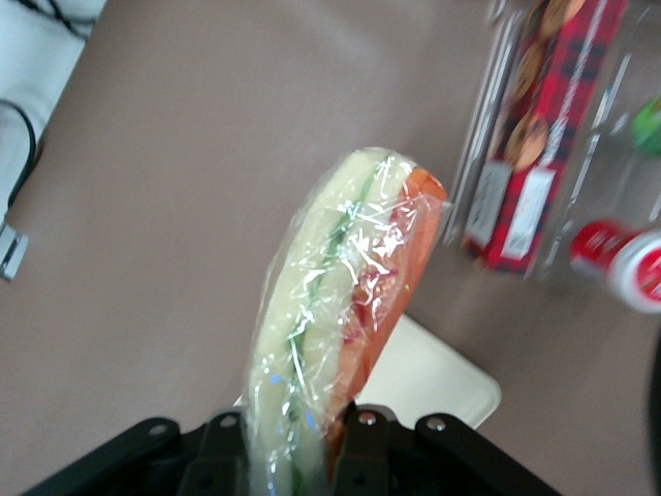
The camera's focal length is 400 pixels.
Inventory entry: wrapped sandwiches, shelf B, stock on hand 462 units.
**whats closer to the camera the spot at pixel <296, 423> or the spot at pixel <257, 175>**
spot at pixel <296, 423>

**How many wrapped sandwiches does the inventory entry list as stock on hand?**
The entry lists 462 units on hand.

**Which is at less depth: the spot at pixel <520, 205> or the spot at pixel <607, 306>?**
spot at pixel <520, 205>

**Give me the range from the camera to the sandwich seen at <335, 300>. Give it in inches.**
5.1

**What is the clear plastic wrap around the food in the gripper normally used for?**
It is used to keep food fresh and clean and hold it together.

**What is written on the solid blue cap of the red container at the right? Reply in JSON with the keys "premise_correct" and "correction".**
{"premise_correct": false, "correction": "The cap is not solid blue; it is white with a red top."}

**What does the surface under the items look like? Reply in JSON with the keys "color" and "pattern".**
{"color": "grayish brown", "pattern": "plain"}

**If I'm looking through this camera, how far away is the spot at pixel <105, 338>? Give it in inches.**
20.8

